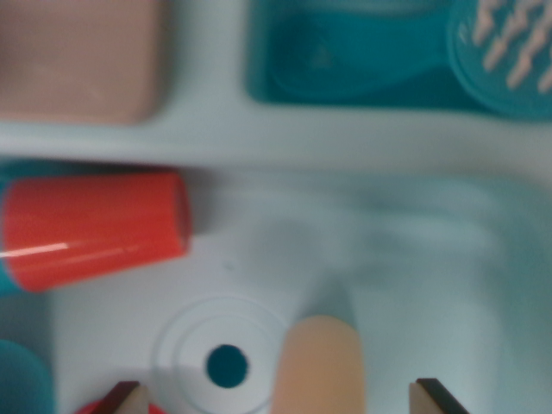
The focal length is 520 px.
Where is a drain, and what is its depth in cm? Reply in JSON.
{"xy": [227, 366], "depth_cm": 21.3}
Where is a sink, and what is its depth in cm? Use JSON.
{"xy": [415, 258], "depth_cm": 20.1}
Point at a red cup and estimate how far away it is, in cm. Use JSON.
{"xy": [94, 229], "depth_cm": 17.2}
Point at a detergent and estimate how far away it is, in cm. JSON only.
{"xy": [318, 366], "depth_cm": 16.0}
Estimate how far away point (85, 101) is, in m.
0.124
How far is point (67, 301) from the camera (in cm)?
21.2
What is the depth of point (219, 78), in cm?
13.5
